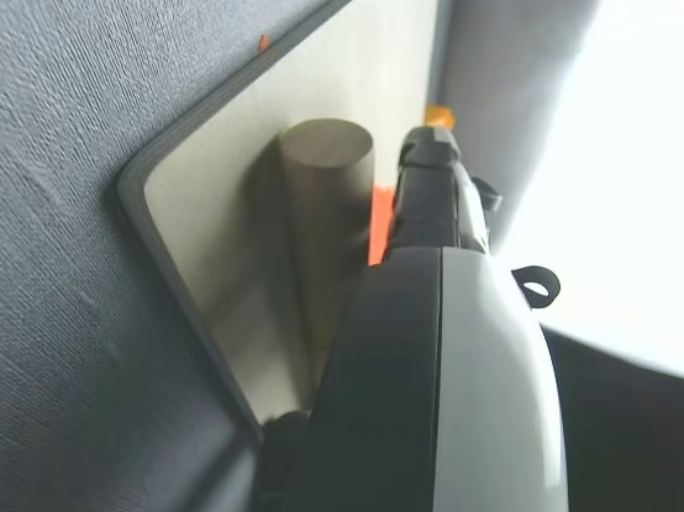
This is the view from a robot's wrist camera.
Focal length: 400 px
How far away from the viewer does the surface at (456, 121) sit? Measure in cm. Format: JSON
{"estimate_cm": 36.9}
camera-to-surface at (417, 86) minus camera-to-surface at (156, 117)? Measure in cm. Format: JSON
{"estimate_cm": 16.6}
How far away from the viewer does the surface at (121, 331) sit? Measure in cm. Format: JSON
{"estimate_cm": 9.1}
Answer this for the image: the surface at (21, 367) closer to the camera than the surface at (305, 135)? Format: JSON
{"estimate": true}
